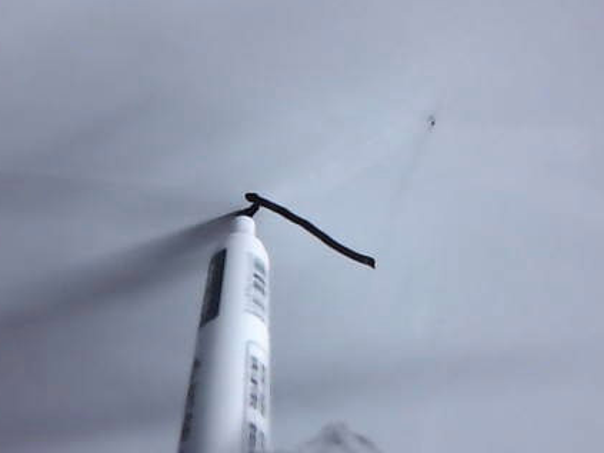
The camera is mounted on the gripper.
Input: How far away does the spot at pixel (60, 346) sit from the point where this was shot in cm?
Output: Close to 25.0 cm.
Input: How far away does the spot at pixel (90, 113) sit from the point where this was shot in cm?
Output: Close to 18.8 cm.
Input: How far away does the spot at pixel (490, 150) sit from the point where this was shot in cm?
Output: Close to 15.3 cm.
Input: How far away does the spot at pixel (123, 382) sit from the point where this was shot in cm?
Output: Close to 24.7 cm.
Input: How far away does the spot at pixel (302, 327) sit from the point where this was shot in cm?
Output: Close to 20.1 cm.
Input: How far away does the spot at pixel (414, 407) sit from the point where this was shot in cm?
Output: Close to 20.2 cm.
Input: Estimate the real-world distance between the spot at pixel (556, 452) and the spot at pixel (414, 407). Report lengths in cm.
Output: Estimated: 4.1 cm.
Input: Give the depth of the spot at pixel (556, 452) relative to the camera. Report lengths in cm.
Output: The depth is 19.2 cm.
